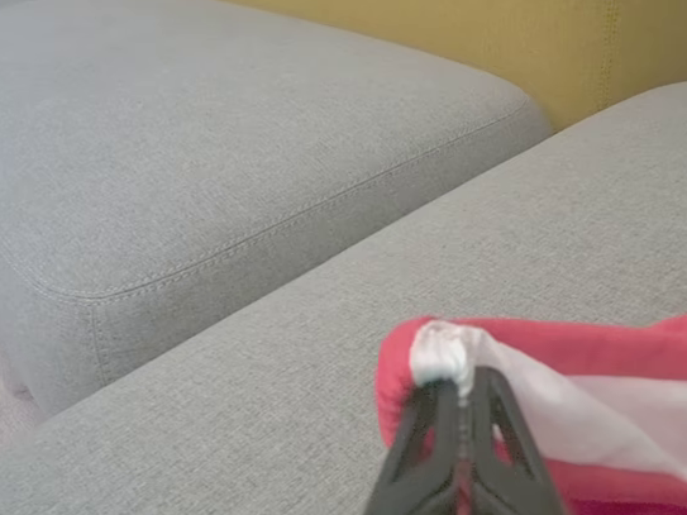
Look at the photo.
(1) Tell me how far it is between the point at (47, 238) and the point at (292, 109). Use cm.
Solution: 25.3 cm.
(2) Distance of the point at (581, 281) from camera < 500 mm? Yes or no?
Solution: Yes.
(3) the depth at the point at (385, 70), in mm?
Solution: 740 mm.
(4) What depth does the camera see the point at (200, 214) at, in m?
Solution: 0.531 m.
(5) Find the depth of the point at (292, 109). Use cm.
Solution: 65.5 cm.
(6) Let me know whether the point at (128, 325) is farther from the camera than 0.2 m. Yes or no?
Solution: Yes.
